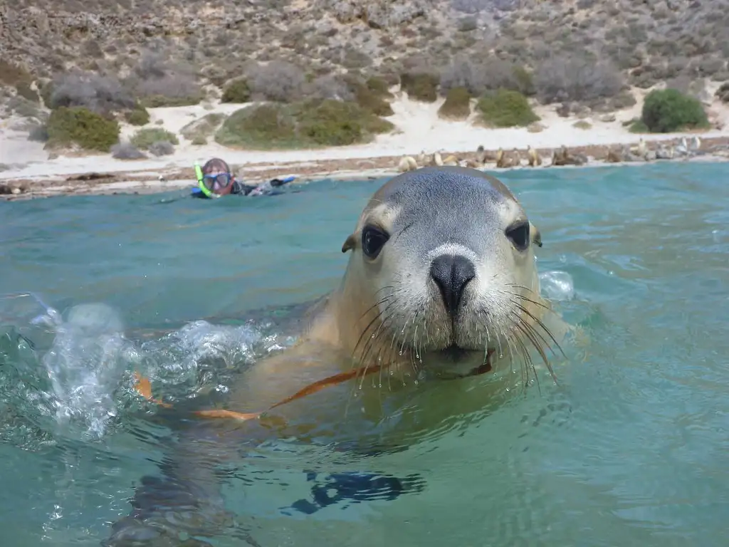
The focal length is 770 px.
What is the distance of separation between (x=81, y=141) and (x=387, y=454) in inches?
602

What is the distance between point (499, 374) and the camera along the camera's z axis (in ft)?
7.74

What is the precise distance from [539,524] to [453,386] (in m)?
0.65

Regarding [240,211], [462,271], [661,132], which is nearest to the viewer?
[462,271]

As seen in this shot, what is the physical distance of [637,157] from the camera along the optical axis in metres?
10.8

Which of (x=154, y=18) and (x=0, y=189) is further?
(x=154, y=18)

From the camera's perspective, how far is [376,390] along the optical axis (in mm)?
2408

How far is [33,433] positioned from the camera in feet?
7.27

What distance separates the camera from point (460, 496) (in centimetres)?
190

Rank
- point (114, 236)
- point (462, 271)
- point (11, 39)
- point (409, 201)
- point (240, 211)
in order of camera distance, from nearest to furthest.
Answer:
point (462, 271) < point (409, 201) < point (114, 236) < point (240, 211) < point (11, 39)

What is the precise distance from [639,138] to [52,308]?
44.9ft

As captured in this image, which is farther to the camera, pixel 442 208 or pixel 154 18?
pixel 154 18

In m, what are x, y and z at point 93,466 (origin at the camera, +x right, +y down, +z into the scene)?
(-0.72, 0.51, 2.05)

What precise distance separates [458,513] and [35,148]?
16.4m

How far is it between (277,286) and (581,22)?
2391cm

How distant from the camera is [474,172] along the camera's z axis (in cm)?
255

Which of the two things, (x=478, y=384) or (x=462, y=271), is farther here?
(x=478, y=384)

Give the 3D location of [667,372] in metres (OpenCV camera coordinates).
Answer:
(1.04, 0.34, 2.65)

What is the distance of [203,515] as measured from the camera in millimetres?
1829

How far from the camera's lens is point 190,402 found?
2658mm

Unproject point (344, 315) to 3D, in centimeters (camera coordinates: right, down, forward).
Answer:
(-7, 14, 262)

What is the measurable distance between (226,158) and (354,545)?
13869 millimetres

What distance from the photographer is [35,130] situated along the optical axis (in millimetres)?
16922
